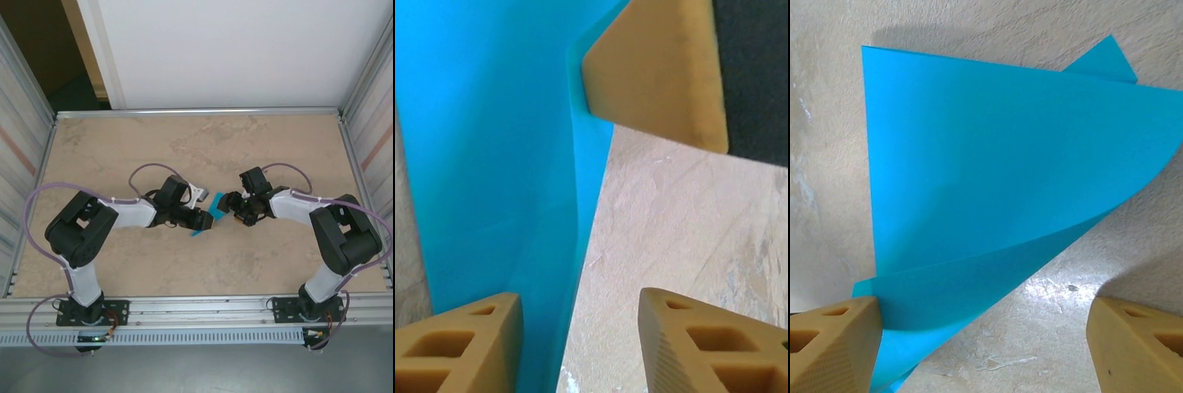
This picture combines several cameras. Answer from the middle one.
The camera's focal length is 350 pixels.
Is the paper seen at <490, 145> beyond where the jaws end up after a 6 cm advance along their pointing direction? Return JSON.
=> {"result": false}
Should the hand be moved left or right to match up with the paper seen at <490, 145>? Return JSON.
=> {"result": "left"}
